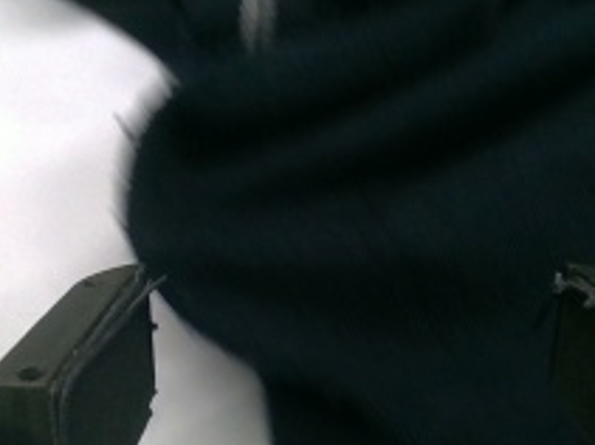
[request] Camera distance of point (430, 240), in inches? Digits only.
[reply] 6.2
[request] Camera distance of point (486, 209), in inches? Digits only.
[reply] 6.5
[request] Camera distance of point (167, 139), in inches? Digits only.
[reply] 6.5
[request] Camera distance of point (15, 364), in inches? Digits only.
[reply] 2.7
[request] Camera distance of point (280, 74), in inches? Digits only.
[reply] 6.5
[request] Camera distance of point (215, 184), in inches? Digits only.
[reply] 6.4
